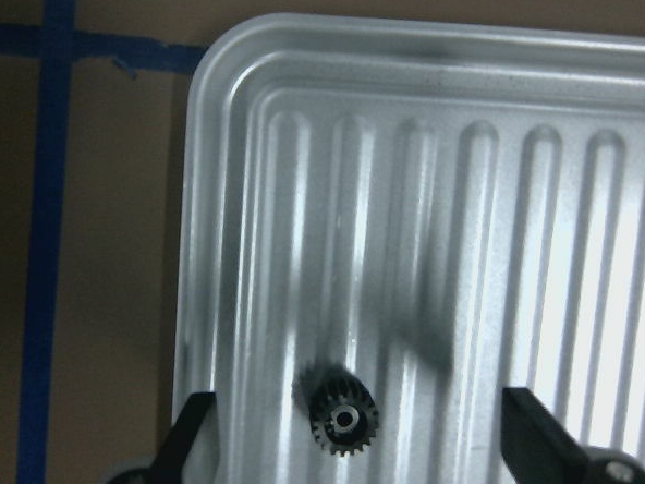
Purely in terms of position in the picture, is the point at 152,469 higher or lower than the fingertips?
lower
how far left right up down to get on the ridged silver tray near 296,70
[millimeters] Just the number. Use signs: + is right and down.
[-19, -105]
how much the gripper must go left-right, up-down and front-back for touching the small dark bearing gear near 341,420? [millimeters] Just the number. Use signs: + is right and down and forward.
[-5, +5, +1]
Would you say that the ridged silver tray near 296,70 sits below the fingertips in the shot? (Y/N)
N
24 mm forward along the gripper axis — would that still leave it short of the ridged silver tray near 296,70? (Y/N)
N
